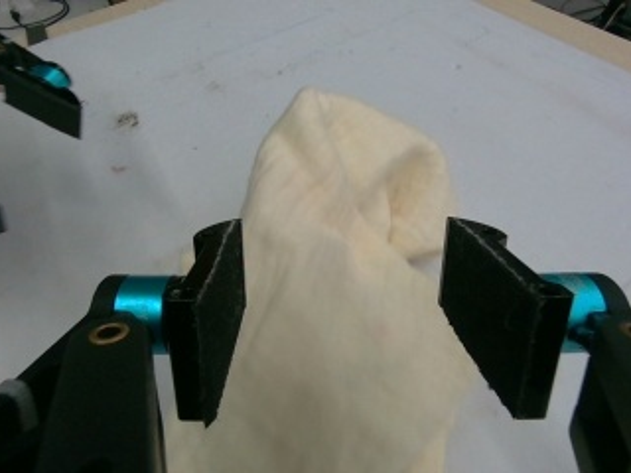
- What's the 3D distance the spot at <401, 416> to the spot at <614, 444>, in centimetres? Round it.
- approximately 12 cm
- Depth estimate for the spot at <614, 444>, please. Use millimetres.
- approximately 62 mm
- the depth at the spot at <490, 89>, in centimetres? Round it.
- approximately 32 cm
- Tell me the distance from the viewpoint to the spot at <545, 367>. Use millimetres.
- approximately 71 mm
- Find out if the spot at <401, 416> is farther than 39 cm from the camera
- no
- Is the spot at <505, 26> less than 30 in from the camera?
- yes
